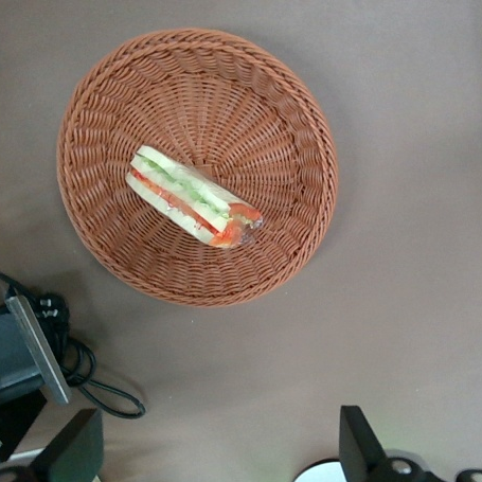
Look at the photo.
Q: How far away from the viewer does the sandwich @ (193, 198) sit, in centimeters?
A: 41.7 centimeters from the camera.
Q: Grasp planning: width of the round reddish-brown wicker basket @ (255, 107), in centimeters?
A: 28.9 centimeters, roughly.
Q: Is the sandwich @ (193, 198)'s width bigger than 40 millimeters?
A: Yep
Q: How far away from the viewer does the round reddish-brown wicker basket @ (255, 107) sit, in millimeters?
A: The round reddish-brown wicker basket @ (255, 107) sits about 447 millimeters away.
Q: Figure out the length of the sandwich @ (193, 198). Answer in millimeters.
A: About 156 millimeters, I think.
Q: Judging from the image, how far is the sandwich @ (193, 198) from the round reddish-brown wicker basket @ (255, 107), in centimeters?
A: The distance is about 12.4 centimeters.
